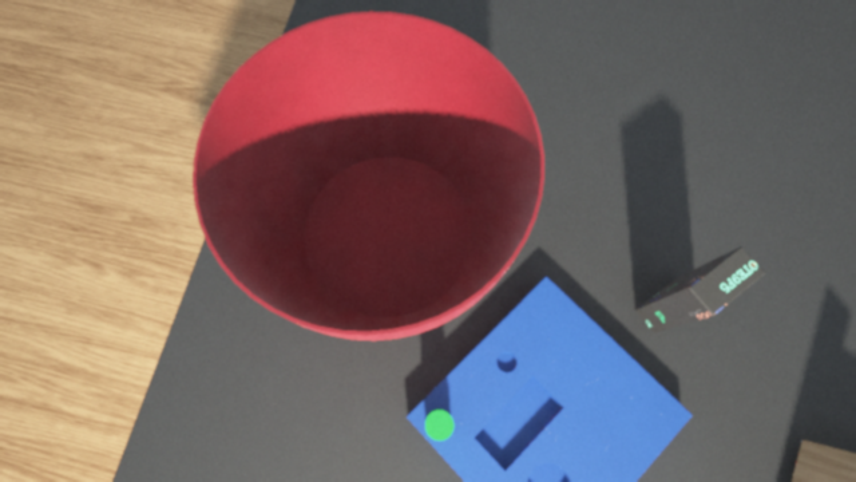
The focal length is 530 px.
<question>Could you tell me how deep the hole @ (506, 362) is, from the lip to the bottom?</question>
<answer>About 0.6 centimeters</answer>
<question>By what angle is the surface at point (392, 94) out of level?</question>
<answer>About 79°</answer>
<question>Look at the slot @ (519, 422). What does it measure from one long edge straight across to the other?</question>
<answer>About 3.3 centimeters</answer>
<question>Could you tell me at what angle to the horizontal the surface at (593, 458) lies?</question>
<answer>About 0°</answer>
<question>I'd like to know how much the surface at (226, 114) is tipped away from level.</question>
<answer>About 89°</answer>
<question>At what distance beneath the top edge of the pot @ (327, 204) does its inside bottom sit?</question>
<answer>About 15.6 centimeters</answer>
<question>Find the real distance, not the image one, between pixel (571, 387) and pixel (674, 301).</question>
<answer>About 10.3 centimeters</answer>
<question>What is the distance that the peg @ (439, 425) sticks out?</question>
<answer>About 4.6 centimeters</answer>
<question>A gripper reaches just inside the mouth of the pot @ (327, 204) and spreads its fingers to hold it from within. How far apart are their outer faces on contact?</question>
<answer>About 21.2 centimeters</answer>
